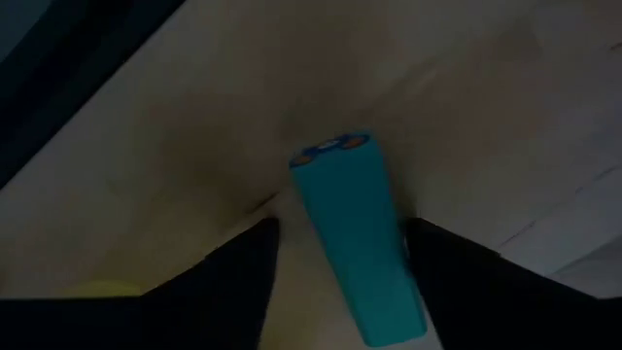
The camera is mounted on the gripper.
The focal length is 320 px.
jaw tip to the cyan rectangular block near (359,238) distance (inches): 0.9
